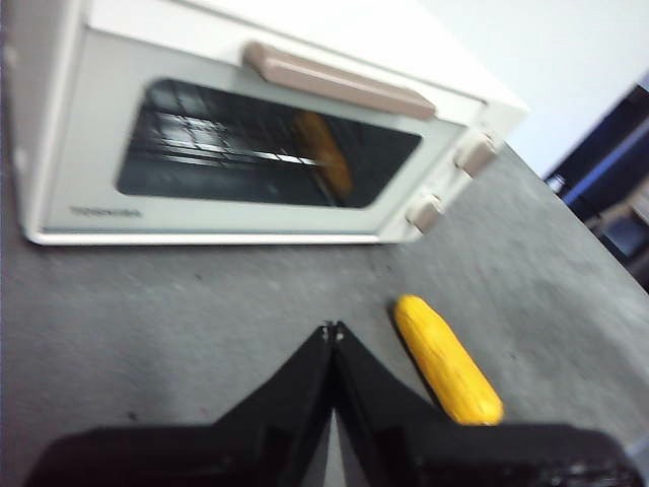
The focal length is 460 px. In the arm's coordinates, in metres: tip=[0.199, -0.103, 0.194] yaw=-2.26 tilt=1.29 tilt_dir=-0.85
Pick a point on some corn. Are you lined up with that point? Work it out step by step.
Corn: pixel (446, 357)
Where the gripper would land if lowered straight down: below the picture
Error right in the picture ~ 0.179 m
Error up in the picture ~ 0.158 m
Picture right, in the arm's axes = (cos(yaw), sin(yaw)) = (cos(-2.26), sin(-2.26)) = (-0.636, -0.772)
Picture up, in the arm's axes = (-sin(yaw), cos(yaw)) = (0.772, -0.636)
Move = error right * picture right + error up * picture up = 0.179 * (-0.636, -0.772) + 0.158 * (0.772, -0.636) = (0.008, -0.239) m
New position = tip + move = (0.199, -0.103) + (0.008, -0.239) = (0.207, -0.342) m
Distance to move = sqrt(0.008**2 + (-0.239)**2) = 0.239 m
Lined up (within 0.02 m)? 0.239 >= 0.02, so no
